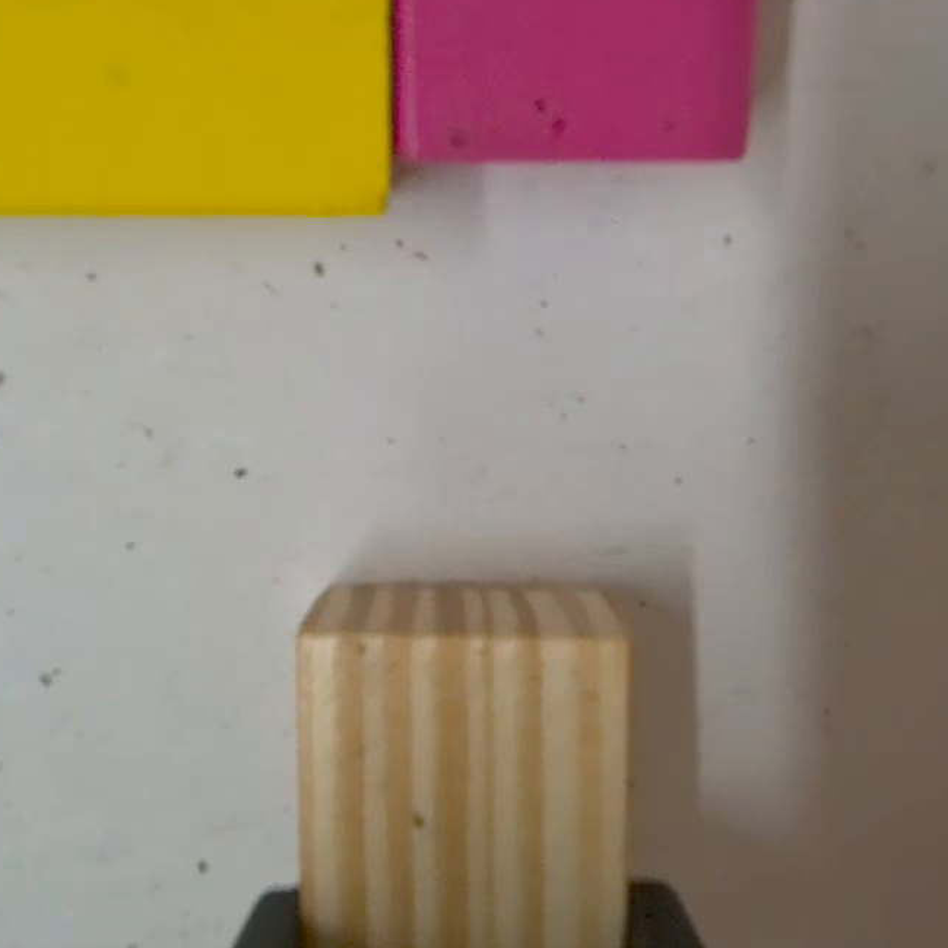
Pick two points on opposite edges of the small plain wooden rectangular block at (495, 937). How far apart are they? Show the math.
True span ≈ 2.7 cm
Opposite edges: (307, 937), (622, 937)
Apparent span = 622 - 307 = 315 px
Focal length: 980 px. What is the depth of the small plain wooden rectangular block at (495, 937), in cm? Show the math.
Distance = focal length · true span / apparent span = 980 · 2.7 / 315 = 8.4 cm
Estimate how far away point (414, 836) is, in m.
0.08
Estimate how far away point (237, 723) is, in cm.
10.3
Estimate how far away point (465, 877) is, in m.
0.08
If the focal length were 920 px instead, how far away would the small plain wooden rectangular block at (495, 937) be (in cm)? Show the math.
Distance = focal length · true span / apparent span = 920 · 2.7 / 315 = 7.9 cm
